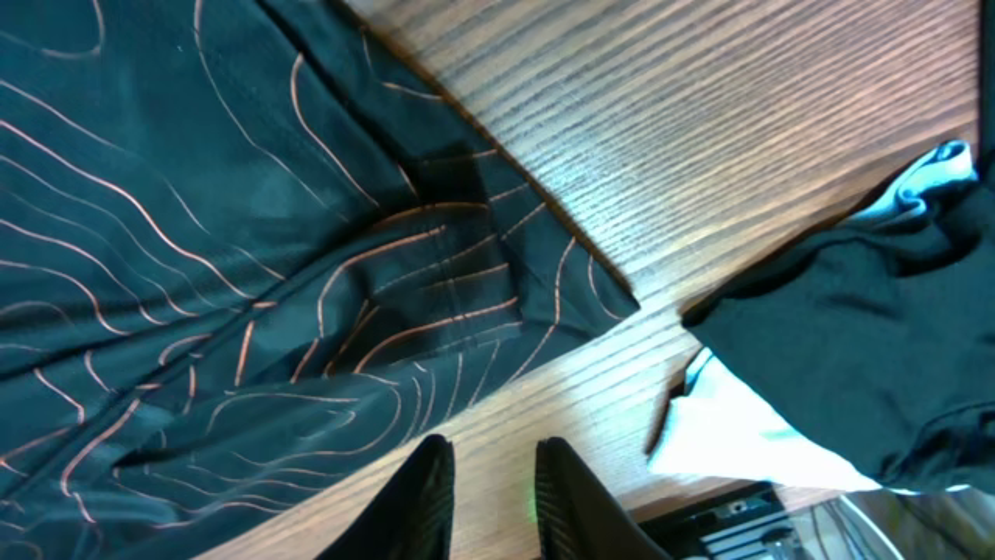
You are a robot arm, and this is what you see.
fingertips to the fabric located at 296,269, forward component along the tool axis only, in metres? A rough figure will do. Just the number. 0.08
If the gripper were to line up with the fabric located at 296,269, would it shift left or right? left
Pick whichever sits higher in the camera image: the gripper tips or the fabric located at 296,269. the fabric located at 296,269
